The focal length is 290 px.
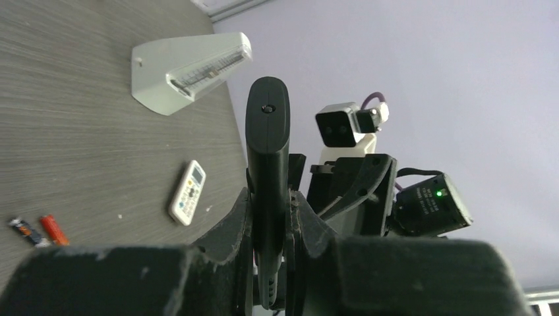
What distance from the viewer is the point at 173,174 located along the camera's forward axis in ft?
1.691

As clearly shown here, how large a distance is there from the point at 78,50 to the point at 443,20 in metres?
0.859

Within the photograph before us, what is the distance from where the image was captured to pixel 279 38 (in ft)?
2.909

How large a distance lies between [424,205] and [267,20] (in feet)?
2.637

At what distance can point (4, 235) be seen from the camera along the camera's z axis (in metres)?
0.257

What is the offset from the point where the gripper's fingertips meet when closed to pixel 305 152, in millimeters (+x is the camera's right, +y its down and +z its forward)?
(83, -37, 724)

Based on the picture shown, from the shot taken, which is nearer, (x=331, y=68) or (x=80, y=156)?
(x=80, y=156)

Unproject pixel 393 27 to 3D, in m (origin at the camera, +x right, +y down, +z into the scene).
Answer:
(0.325, -0.376, 0.808)

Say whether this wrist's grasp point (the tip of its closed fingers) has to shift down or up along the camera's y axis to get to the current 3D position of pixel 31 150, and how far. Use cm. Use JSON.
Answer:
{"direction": "up", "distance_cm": 2.7}

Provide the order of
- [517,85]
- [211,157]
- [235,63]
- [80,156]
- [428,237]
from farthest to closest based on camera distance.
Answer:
1. [517,85]
2. [211,157]
3. [235,63]
4. [80,156]
5. [428,237]

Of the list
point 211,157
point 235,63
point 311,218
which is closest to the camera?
point 311,218

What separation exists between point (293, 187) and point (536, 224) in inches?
31.77

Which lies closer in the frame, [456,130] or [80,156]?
[80,156]

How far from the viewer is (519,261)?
742mm

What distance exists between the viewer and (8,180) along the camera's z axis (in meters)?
0.271

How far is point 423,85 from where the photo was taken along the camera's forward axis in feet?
2.599

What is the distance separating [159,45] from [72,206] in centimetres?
29.6

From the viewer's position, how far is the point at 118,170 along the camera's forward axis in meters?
0.399

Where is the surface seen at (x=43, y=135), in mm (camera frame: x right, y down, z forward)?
(-262, -26, 313)

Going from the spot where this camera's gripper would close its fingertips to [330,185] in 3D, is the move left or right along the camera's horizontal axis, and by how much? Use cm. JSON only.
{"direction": "right", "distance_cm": 5.3}

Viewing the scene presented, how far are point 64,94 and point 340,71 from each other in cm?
69.2

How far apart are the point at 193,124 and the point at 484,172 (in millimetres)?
762

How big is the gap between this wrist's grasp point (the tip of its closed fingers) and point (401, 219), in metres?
0.197

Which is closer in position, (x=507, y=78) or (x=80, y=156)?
(x=80, y=156)

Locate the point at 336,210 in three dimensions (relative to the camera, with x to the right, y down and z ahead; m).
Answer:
(0.042, 0.038, 0.211)

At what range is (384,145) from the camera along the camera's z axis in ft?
2.688

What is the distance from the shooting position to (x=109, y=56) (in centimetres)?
43.6
